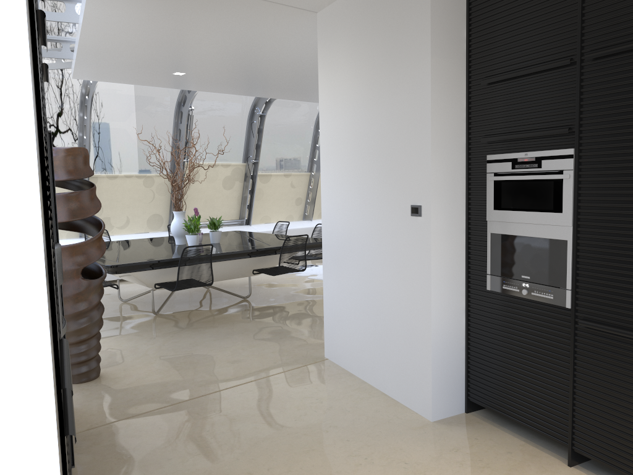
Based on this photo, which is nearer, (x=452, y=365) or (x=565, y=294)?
(x=565, y=294)

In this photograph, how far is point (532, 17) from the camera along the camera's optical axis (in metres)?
2.90

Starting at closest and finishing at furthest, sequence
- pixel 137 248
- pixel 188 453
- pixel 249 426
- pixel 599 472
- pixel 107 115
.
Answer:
pixel 599 472 < pixel 188 453 < pixel 249 426 < pixel 137 248 < pixel 107 115

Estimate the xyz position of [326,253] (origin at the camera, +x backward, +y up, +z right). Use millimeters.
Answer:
(-4642, -133, 81)

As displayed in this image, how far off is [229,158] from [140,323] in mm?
4739

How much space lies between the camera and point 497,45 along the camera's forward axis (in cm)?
313

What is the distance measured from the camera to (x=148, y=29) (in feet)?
15.9

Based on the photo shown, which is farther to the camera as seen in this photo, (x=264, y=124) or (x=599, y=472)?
(x=264, y=124)

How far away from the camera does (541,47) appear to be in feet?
9.43

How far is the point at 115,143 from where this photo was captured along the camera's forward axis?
28.7 feet

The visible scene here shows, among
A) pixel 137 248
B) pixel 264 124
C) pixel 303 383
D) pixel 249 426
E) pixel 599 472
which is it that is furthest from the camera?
pixel 264 124

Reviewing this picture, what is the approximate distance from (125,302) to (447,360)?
16.6 feet

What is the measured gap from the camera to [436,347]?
11.2ft

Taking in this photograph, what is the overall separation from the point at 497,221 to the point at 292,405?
6.01 ft

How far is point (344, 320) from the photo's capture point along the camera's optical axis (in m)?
4.42

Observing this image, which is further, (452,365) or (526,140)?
(452,365)

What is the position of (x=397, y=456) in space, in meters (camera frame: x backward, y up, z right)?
(-3.02, -1.21, 0.45)

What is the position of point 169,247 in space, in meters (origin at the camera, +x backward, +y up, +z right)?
(-6.88, -0.12, -1.85)

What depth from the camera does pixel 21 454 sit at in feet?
3.43

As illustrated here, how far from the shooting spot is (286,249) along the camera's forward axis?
21.0 feet

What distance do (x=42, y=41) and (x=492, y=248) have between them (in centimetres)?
255

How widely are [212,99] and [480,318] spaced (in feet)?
23.8

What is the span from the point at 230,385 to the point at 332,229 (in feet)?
4.82
